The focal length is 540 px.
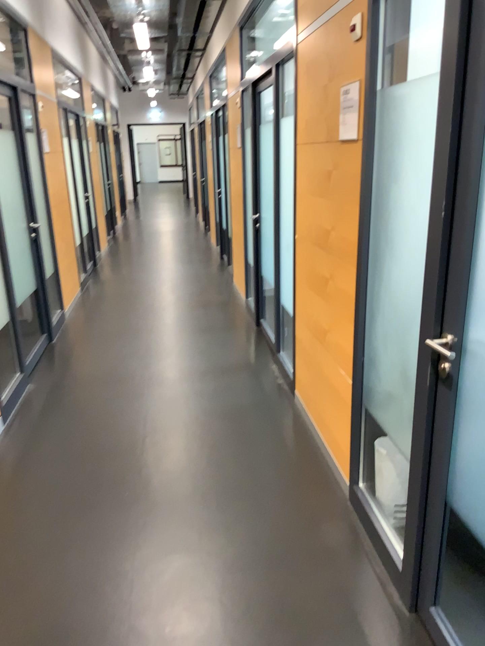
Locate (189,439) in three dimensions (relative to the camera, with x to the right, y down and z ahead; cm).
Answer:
(-29, 70, 303)

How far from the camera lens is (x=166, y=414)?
334cm

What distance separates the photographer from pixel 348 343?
235 cm

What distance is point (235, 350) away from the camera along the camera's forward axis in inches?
169

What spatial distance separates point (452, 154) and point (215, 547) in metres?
1.71

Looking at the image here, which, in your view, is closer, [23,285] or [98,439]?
[98,439]

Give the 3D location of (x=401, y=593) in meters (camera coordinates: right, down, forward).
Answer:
(0.55, 0.95, 1.83)

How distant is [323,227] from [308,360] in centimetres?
77

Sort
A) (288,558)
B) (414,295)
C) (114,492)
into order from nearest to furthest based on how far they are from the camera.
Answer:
(414,295) → (288,558) → (114,492)

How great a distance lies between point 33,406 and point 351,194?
2451 mm

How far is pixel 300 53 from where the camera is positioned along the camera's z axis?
242cm

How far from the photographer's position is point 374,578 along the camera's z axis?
2.02 m

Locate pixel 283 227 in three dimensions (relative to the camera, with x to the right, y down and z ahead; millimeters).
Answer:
(283, -606, 3660)

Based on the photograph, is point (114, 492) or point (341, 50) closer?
point (341, 50)

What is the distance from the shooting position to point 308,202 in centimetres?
256

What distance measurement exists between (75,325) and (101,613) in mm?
3351

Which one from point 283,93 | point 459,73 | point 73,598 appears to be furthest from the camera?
point 283,93

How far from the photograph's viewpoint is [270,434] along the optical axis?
10.1 ft

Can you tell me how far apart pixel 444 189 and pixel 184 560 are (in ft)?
5.48

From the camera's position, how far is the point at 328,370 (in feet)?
8.73

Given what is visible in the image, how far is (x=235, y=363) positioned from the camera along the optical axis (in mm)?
4059

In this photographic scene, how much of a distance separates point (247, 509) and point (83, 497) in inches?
31.0

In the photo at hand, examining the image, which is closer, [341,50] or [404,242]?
[404,242]
